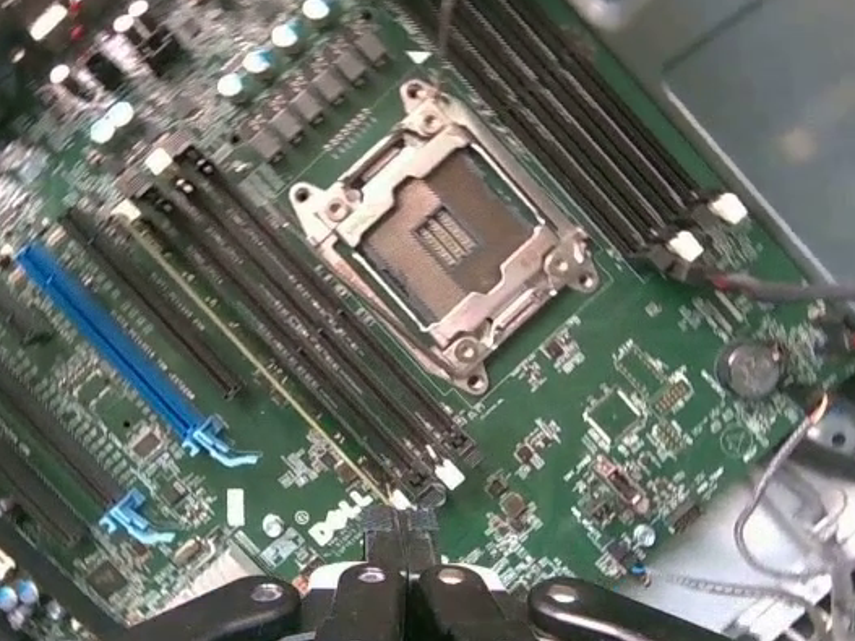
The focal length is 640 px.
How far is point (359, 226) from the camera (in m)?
0.23
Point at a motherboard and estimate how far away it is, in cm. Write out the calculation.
Pixel: (296, 265)
Edges: (9, 616), (622, 70)
Size in the image = √((622 - 9)² + (616 - 70)²) = 821 px
Physical size ≈ 30.5 cm
Depth = focal length · physical size / size in the image = 640 · 30.5 / 821 = 23.8 cm
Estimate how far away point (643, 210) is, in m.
0.23
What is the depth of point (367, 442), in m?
0.24
